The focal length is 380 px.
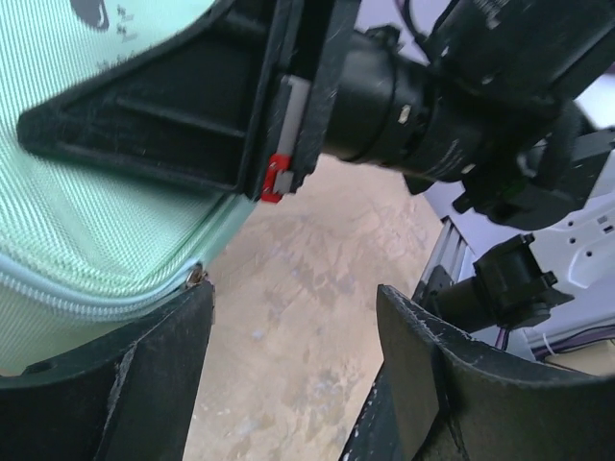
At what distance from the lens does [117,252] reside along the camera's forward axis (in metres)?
0.13

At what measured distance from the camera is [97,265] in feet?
0.39

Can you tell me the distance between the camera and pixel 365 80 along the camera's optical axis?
15.4 cm

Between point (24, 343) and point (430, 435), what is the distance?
14.0 centimetres

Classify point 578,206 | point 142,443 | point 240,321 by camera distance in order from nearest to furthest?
point 142,443, point 578,206, point 240,321

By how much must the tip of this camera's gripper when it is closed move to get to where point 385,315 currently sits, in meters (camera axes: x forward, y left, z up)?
(-0.015, -0.034, -0.005)

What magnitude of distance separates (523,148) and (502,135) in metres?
0.01

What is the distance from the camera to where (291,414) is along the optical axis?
0.26 metres

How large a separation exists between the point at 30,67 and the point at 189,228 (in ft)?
0.26

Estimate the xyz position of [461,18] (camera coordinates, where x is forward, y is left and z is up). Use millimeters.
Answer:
(156, -62, 90)

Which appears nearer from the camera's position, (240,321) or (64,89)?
(64,89)

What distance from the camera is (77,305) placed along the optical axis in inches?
4.48

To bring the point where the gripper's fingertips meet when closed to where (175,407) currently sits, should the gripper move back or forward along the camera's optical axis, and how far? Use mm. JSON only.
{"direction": "back", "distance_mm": 39}

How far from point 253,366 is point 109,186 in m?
0.16

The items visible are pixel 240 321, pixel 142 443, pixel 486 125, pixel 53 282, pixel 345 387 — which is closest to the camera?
pixel 142 443

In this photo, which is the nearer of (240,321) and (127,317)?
(127,317)

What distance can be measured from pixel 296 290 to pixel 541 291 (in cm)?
24.3

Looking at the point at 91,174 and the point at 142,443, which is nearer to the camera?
the point at 142,443

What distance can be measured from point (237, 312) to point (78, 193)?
15.4cm

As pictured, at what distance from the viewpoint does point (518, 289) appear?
382 millimetres

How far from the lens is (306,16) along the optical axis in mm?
136

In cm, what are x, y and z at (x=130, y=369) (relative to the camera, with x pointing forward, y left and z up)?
(8.2, 4.1, -3.0)

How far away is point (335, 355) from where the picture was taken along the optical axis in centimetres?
31.7

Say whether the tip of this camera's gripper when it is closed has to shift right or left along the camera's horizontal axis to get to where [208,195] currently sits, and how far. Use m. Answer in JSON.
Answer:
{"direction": "left", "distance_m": 0.042}

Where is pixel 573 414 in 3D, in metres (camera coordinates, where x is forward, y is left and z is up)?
(0.045, -0.031, -0.022)

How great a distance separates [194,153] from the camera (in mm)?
146

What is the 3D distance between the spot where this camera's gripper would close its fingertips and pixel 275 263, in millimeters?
171
